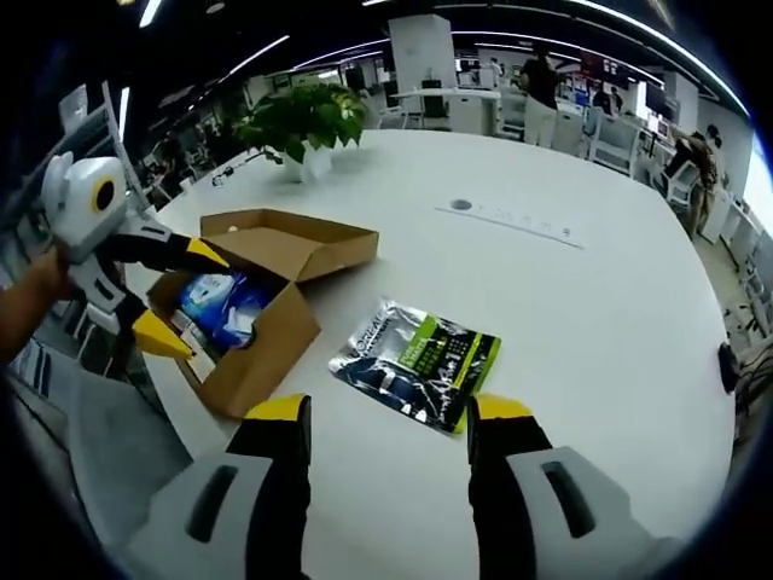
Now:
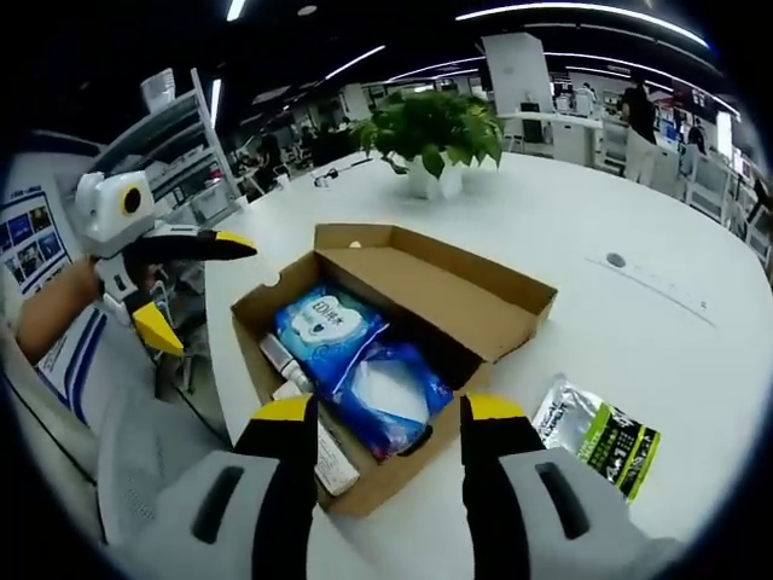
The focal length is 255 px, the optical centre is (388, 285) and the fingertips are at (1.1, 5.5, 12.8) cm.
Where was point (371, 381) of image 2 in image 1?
[235, 318]
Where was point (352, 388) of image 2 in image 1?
[224, 326]
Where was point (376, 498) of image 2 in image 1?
[230, 384]
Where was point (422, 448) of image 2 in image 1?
[255, 344]
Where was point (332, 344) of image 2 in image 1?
[213, 301]
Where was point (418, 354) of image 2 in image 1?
[262, 292]
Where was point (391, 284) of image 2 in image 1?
[251, 250]
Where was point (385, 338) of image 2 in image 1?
[245, 288]
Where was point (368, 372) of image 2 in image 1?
[234, 313]
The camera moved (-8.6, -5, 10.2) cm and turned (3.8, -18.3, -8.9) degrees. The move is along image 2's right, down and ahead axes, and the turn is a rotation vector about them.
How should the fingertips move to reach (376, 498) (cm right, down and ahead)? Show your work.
Same point in image 1: (230, 384)
Lens distortion: too large to triangulate
Estimated depth: about 14.9 cm
Right of the camera: about -0.9 cm
Down from the camera: about 16.8 cm
From the fingertips = (right, down, depth) - fingertips = (-0.9, 16.8, 14.9) - (1.1, 5.5, 12.8) = (-2.0, 11.3, 2.1) cm
Between the fingers? no
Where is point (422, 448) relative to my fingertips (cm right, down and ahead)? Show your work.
Same point in image 1: (255, 344)
Lens distortion: too large to triangulate
Estimated depth: about 14.8 cm
Right of the camera: about 2.3 cm
Down from the camera: about 11.2 cm
From the fingertips = (right, down, depth) - fingertips = (2.3, 11.2, 14.8) - (1.1, 5.5, 12.8) = (1.2, 5.7, 2.0) cm
Between the fingers? no
